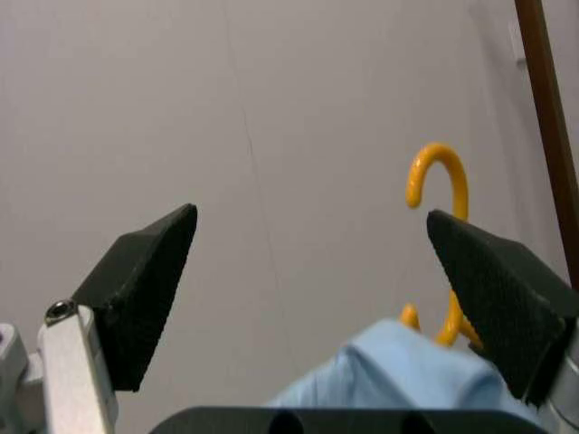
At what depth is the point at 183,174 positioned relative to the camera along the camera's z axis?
63.8cm

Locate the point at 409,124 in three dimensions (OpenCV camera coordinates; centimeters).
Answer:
(30.7, -17.7, 73.2)

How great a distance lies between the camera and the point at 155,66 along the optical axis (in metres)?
0.64

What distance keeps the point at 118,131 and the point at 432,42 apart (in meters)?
0.78

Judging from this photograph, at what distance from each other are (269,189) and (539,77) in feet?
2.41

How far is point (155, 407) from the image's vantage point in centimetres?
61.5

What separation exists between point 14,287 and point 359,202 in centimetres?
73.6

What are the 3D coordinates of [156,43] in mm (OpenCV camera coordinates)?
(-287, -289, 642)

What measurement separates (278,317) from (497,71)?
75.3cm

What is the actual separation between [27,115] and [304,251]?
2.004 ft

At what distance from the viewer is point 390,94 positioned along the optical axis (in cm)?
73.0

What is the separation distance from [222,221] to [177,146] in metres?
0.16

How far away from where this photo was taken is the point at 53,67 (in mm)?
598

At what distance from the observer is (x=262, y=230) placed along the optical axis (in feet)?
2.19

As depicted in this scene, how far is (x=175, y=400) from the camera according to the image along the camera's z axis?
623 millimetres

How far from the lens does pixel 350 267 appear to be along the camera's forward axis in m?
0.70

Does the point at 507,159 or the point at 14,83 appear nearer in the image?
the point at 14,83

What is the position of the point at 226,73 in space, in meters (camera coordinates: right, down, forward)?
(-0.139, -0.249, 0.670)

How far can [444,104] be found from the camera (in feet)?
2.46
